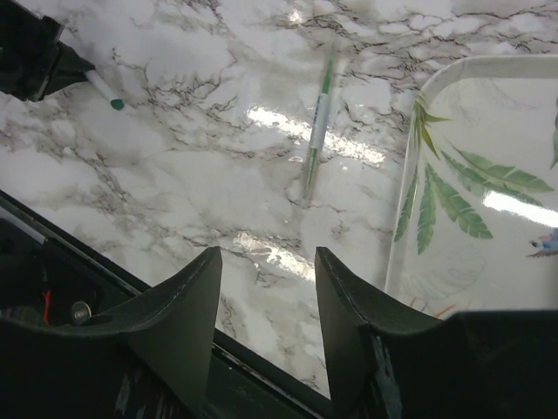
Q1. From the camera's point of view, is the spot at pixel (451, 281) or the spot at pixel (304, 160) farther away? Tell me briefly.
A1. the spot at pixel (304, 160)

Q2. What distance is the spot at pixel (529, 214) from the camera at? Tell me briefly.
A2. About 24.9 cm.

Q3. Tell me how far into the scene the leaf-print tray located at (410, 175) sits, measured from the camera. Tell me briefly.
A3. 27.1 cm from the camera.

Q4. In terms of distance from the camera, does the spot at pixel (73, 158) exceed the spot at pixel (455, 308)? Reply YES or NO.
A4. YES

